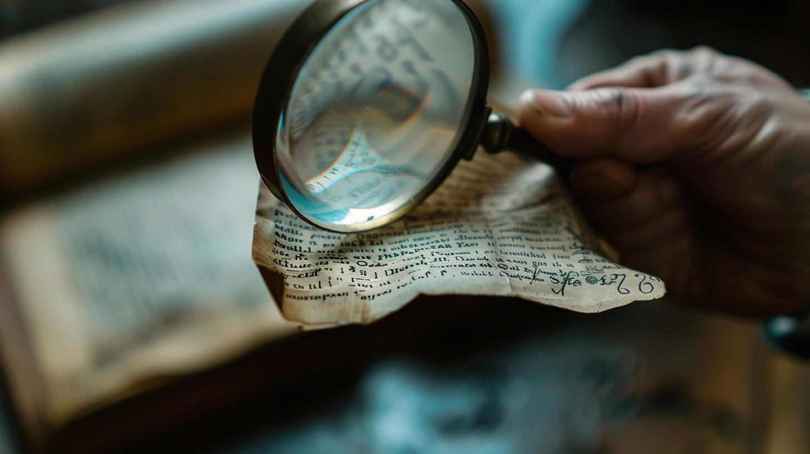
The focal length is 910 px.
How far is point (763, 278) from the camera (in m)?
0.372
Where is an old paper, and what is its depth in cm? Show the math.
Position in the image: (448, 250)
Endpoints: (257, 263), (658, 280)
Apparent size = sqrt((658 - 257)^2 + (280 - 263)^2) = 401 px
Real size ≈ 12.7 cm
Distance = focal length * real size / apparent size = 910 * 12.7 / 401 = 28.8 cm
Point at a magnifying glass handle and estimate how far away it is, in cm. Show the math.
Position in the image: (519, 143)
Endpoints: (486, 127), (570, 168)
Apparent size = sqrt((570 - 486)^2 + (168 - 127)^2) = 93 px
Real size ≈ 3.3 cm
Distance = focal length * real size / apparent size = 910 * 3.3 / 93 = 32.3 cm
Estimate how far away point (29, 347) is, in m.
0.429
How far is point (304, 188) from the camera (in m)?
0.279
